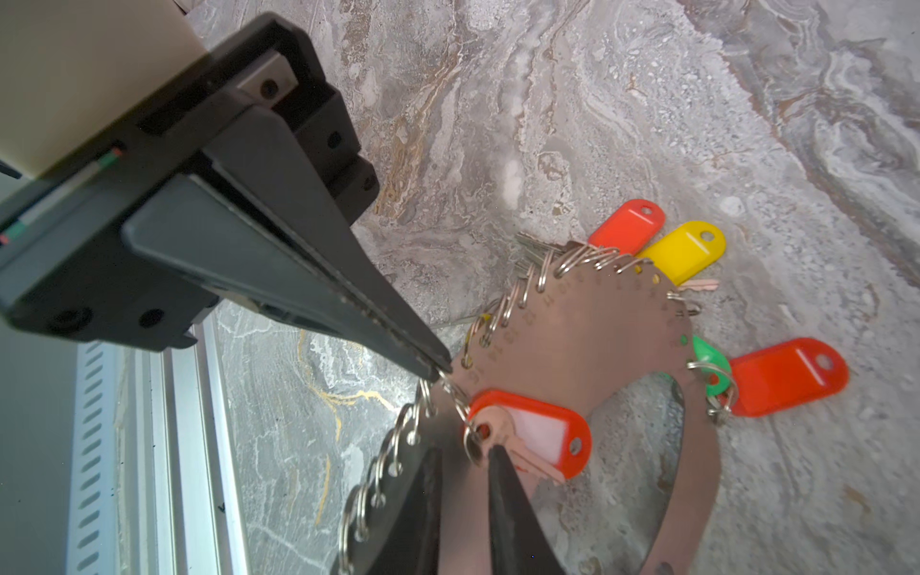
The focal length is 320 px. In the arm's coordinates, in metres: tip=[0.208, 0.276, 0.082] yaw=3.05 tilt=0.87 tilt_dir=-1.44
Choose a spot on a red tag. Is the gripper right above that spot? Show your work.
Red tag: pixel (540, 437)
Spot straight below the gripper: (466, 460)
Gap right in the image ≈ 0.023 m
Gap up in the image ≈ 0.006 m
Image right, in the arm's axes = (cos(yaw), sin(yaw)) = (cos(3.05), sin(3.05)) = (-0.996, 0.091)
Image up, in the arm's axes = (-sin(yaw), cos(yaw)) = (-0.091, -0.996)
Move = gap right × image right + gap up × image up = 0.023 × (-0.996, 0.091) + 0.006 × (-0.091, -0.996) = (-0.023, -0.004) m
Target = tip + move = (0.208, 0.276) + (-0.023, -0.004) = (0.185, 0.272) m
Length of the move = √((-0.023)² + (-0.004)²) = 0.023 m
Lined up (within 0.02 m)? 0.023 ≥ 0.02, so no
